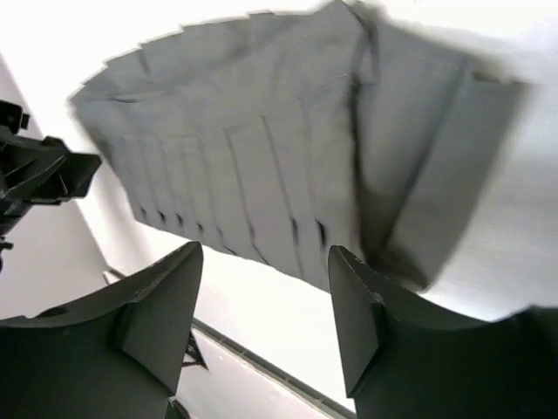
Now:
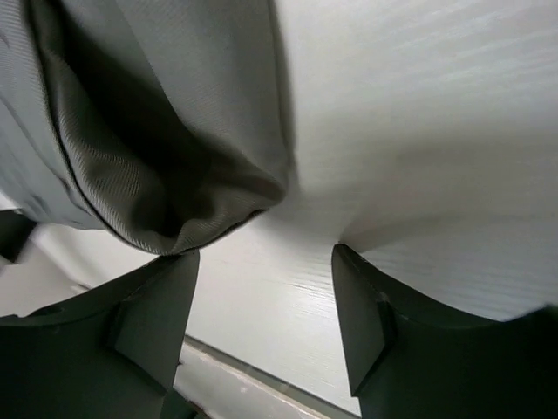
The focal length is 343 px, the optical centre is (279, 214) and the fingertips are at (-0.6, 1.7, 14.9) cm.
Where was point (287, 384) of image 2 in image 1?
[321, 398]
